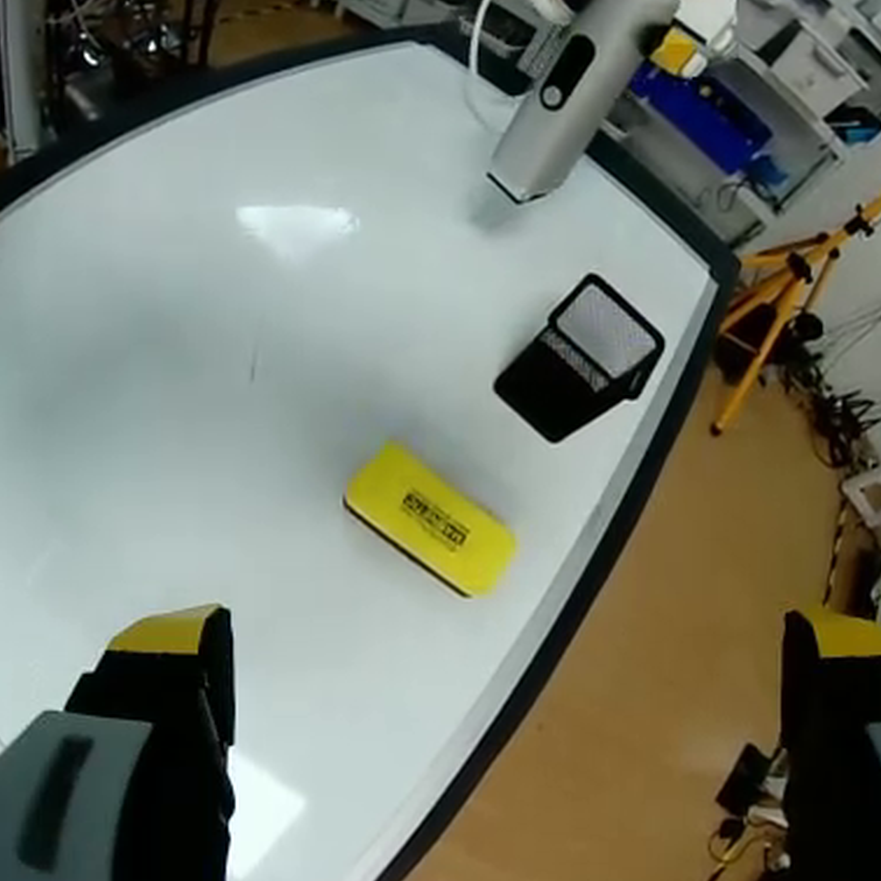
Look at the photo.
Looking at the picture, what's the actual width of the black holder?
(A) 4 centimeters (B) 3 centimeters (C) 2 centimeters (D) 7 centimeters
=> (D)
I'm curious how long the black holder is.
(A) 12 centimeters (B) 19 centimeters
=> (A)
